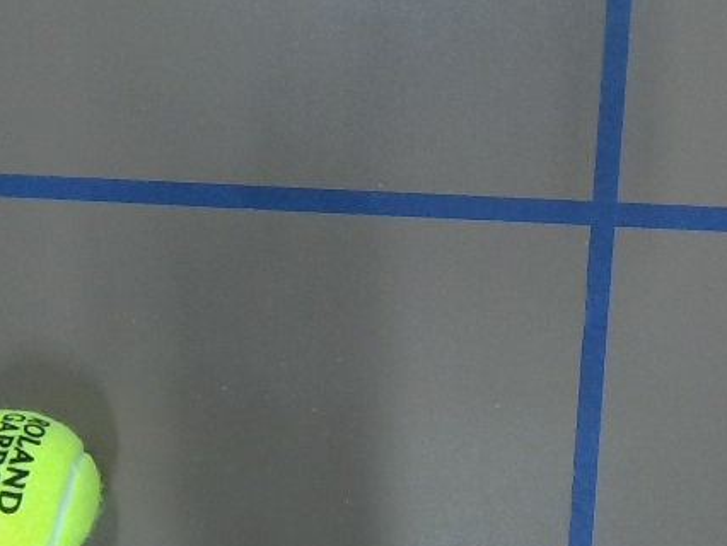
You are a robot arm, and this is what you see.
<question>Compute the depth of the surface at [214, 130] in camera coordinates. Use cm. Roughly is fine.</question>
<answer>~34 cm</answer>
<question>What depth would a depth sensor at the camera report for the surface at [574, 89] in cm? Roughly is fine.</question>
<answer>~33 cm</answer>
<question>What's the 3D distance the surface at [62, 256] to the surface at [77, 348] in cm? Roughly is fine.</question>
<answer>~4 cm</answer>
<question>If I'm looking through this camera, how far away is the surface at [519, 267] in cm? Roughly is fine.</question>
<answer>~33 cm</answer>
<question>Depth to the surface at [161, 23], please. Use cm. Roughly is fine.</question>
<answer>~35 cm</answer>
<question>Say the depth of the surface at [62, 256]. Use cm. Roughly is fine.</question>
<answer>~35 cm</answer>
